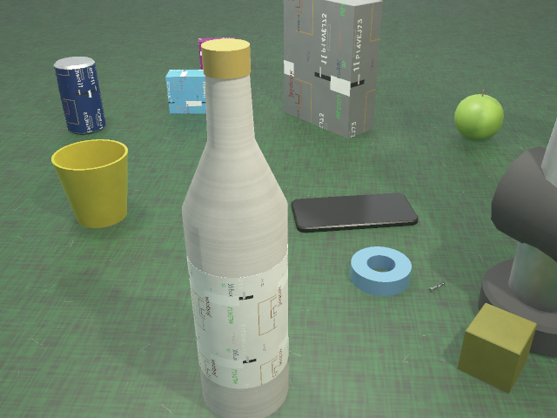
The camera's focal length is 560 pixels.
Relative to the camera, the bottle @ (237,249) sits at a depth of thirty-eight centimetres.
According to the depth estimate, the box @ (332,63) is ninety-four centimetres from the camera.
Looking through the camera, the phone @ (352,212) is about seventy-four centimetres away.
